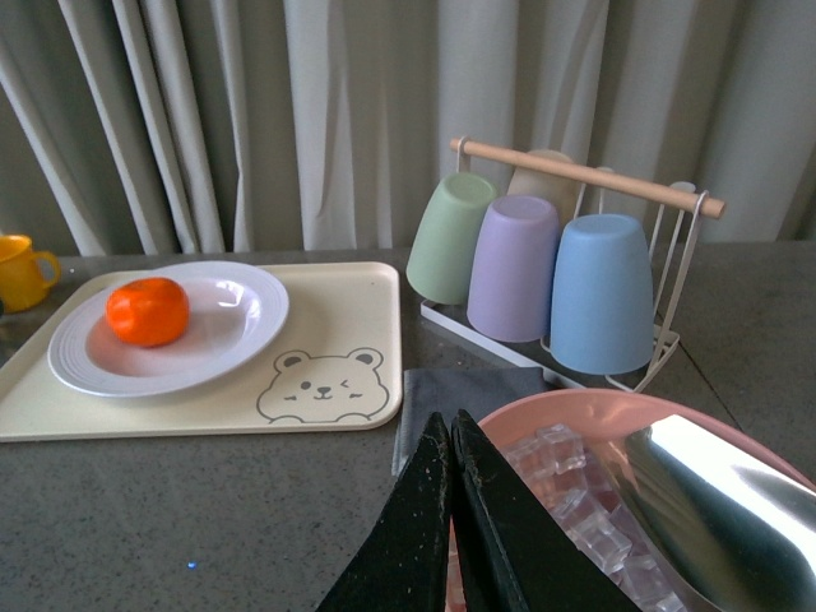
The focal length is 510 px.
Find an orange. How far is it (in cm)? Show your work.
Pixel: (148, 309)
Endpoints: (147, 278), (147, 346)
Size in pixels = 346 - 278 = 68 px
Actual size ≈ 6.6 cm
Depth = focal length · actual size / size in pixels = 510 · 6.6 / 68 = 49.5 cm
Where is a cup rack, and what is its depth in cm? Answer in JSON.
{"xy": [678, 196], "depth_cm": 36.9}
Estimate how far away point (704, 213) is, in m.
0.358
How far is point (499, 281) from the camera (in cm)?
40.0
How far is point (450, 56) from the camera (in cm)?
55.0
